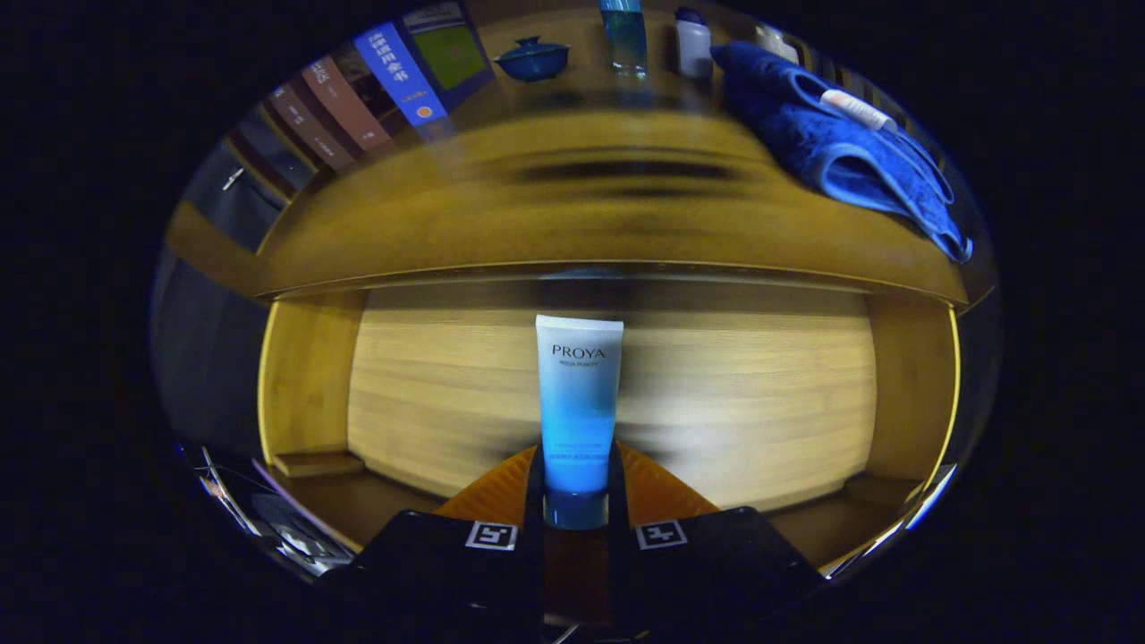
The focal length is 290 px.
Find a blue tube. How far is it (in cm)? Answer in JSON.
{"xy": [578, 411], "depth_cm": 10.4}
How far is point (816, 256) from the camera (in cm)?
8.1
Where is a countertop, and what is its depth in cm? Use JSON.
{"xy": [555, 215], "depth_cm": 10.0}
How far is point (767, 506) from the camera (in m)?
0.137
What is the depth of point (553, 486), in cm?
11.5
